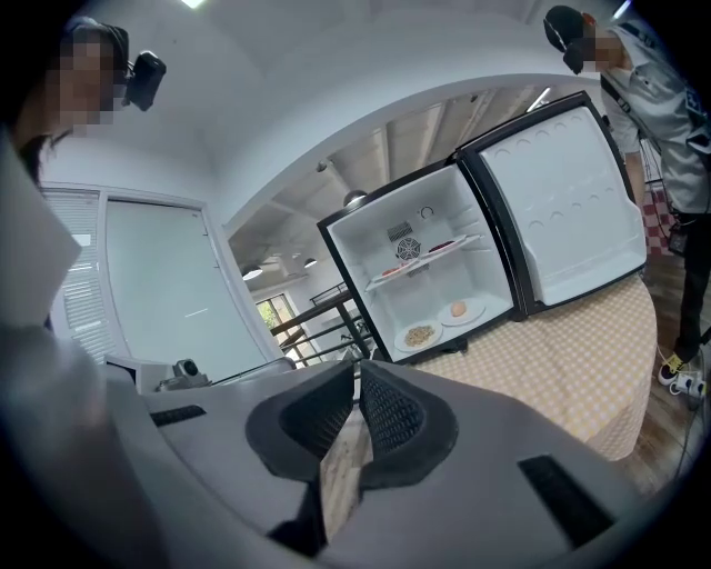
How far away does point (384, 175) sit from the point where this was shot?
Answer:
4.33 m
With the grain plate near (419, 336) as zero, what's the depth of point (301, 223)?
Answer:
3.78 m
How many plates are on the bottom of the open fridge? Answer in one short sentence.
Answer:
There are two plates on the bottom of the fridge.
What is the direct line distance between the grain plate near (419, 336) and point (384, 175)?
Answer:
5.03 m
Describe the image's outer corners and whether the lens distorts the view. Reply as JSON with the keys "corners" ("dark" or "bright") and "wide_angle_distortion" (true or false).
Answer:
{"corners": "dark", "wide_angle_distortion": true}
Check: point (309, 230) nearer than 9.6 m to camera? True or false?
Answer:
true
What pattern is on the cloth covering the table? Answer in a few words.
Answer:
Yellow and white checks
